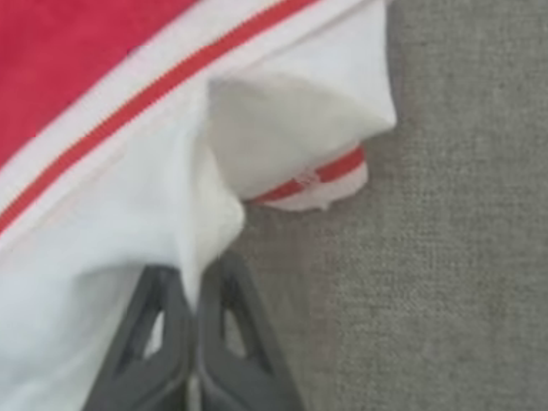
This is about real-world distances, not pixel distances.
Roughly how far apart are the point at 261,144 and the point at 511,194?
5.7cm

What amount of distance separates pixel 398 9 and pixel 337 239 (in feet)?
0.194

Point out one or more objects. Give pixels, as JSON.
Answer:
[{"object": "cloth", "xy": [184, 214]}]

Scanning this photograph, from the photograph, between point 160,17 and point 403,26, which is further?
point 403,26

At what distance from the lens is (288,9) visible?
0.127 meters

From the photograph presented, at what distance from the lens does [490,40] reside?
0.161m

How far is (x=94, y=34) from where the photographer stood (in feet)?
0.451

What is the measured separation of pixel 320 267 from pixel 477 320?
0.108 ft

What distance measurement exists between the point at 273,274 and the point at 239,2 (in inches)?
2.31

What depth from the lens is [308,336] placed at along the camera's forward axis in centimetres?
14.8

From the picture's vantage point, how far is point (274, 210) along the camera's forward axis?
0.159 meters

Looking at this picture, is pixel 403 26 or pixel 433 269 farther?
pixel 403 26

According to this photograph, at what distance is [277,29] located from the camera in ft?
0.414

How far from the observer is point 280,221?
0.517 feet

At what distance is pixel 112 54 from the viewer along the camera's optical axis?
0.443 ft

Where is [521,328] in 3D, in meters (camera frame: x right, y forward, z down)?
(0.047, 0.139, 0.024)

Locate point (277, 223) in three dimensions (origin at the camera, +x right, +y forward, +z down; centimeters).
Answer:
(0.1, 15.7, 0.4)
